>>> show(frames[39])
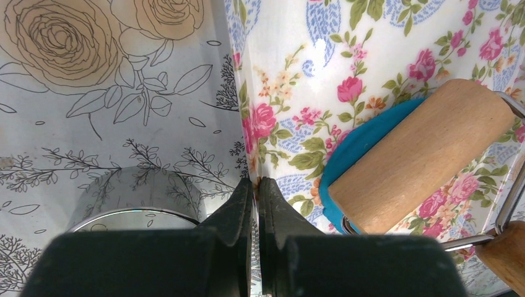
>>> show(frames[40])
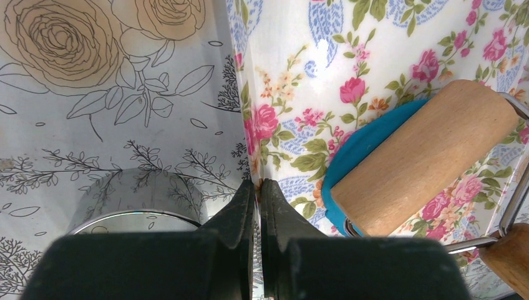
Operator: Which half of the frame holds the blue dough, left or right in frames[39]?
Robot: right
